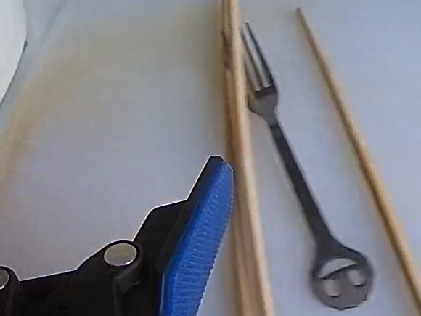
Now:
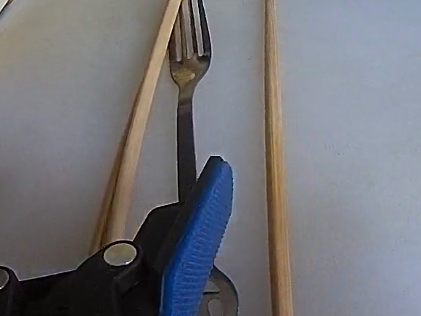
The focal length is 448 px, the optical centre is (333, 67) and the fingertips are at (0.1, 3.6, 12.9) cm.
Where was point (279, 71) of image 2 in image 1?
[342, 93]
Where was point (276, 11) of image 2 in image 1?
[319, 42]
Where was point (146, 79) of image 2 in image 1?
[236, 115]
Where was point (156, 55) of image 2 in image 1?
[240, 91]
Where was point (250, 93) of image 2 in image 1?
[323, 114]
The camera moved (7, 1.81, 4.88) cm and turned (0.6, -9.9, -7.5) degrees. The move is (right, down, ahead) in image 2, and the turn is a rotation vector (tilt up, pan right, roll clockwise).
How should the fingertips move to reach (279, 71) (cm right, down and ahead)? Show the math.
In image 1: (342, 93)
Lens distortion: small
With the camera's turn undone = (342, 93) rotated by (-0.6, 9.9, 7.5) degrees = (416, 104)
Disparity in x = 416 − 279 = 137 px
Pixels from centre = 416 − 333 = 83 px
Depth = (focal length × move right − pixels from centre × move ahead) / disparity = (448 × 7 − 83 × 4.88) / 137 = (3136 − 405.04) / 137 = 2730.96 / 137 = 19.9 cm
Right of the camera = (x − centre x) × depth / focal length = (279 − 333) × 19.9 / 448 = -2.4 cm
Down from the camera = (y − centre y) × depth / focal length = (71 − 67) × 19.9 / 448 = 0.2 cm
From the fingertips = (right, down, depth) − fingertips = (-2.4, 0.2, 19.9) − (0.1, 3.6, 12.9) = (-2.5, -3.4, 7.0) cm
Between the fingers? no
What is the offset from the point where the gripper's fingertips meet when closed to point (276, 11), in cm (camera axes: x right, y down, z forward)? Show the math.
In image 1: (319, 42)
Lens distortion: small
With the camera's turn undone = (319, 42) rotated by (-0.6, 9.9, 7.5) degrees = (400, 50)
Disparity in x = 400 − 276 = 124 px
Pixels from centre = 400 − 333 = 67 px
Depth = (focal length × move right − pixels from centre × move ahead) / disparity = (448 × 7 − 67 × 4.88) / 124 = (3136 − 326.96) / 124 = 2809.04 / 124 = 22.7 cm
Right of the camera = (x − centre x) × depth / focal length = (276 − 333) × 22.7 / 448 = -2.9 cm
Down from the camera = (y − centre y) × depth / focal length = (11 − 67) × 22.7 / 448 = -2.8 cm
From the fingertips = (right, down, depth) − fingertips = (-2.9, -2.8, 22.7) − (0.1, 3.6, 12.9) = (-3.0, -6.4, 9.8) cm
Between the fingers? no
